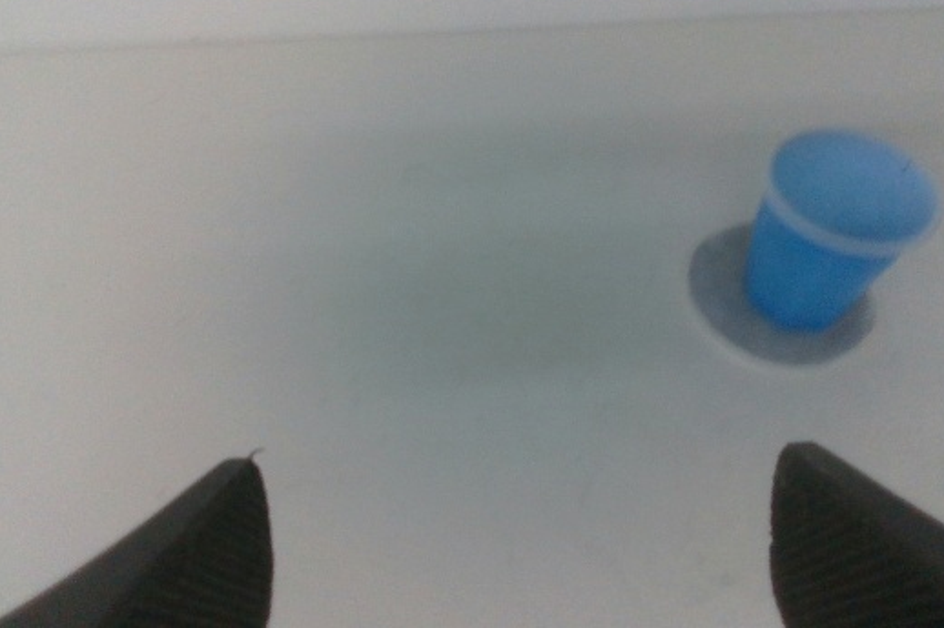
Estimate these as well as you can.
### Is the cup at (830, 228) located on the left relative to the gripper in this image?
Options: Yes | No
No

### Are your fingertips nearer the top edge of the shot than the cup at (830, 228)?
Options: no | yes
no

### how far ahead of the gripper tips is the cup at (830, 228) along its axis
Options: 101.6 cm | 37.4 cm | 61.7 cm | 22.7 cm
22.7 cm

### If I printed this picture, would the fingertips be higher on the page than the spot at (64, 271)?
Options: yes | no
no

